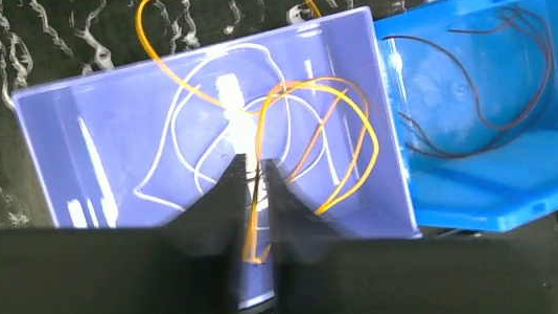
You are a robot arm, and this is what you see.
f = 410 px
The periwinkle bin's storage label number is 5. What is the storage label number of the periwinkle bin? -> The periwinkle bin's storage label number is 5.
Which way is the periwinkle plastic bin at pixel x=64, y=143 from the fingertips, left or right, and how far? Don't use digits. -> left six inches
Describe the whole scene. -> Two plastic bins, one periwinkle and one brighter blue, sit side by side on a dark surface with pale, wavy streaks. The periwinkle bin holds loose white and yellow-orange cords, while the other holds a thin dark cord. A blurry dark gripper reaches in from the bottom of the view.
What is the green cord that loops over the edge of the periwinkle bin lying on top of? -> The cord looping over the bin's edge is yellow-orange, not green, and it lies over white cord in the bin.
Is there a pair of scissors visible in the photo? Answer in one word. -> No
